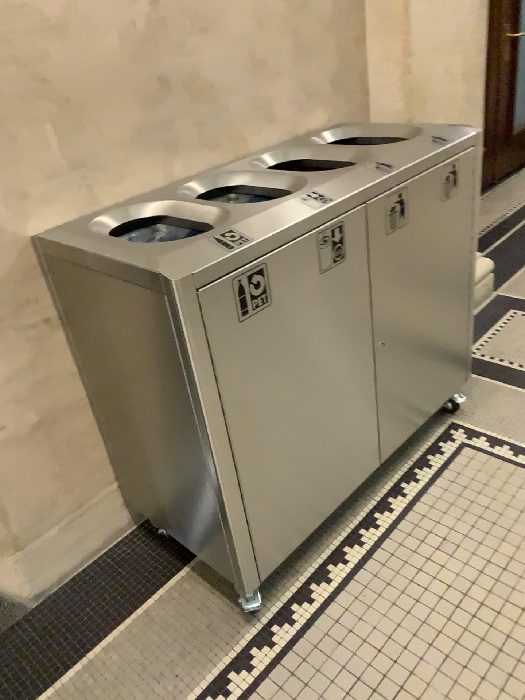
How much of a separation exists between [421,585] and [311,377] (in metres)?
0.67

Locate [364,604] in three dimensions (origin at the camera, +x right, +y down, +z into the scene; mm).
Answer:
(268, 686, 1556)

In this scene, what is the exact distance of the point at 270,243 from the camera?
3.98ft

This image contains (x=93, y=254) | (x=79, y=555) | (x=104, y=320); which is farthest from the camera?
(x=79, y=555)

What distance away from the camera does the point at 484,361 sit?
2438 millimetres

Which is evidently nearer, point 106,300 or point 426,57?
point 106,300

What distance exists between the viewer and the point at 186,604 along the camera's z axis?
1.63m

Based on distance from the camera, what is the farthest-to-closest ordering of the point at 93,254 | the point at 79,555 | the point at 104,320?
1. the point at 79,555
2. the point at 104,320
3. the point at 93,254

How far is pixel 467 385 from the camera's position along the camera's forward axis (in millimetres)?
2234

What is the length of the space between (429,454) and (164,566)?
955 millimetres

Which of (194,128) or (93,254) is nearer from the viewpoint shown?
(93,254)

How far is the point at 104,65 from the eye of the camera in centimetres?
146

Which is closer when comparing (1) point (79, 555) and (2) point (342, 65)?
(1) point (79, 555)

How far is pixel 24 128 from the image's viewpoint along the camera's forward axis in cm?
135

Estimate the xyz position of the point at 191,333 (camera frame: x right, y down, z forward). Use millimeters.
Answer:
(-139, -28, 1119)

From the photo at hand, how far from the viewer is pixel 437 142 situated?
173cm

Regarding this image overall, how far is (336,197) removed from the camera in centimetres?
134

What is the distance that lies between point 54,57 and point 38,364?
75 cm

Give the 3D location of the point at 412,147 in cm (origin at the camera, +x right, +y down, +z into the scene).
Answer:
(44, -59, 170)

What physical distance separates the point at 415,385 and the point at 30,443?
116cm

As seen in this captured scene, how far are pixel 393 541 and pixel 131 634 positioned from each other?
79 centimetres

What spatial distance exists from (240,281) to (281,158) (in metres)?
0.77

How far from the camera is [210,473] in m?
1.31
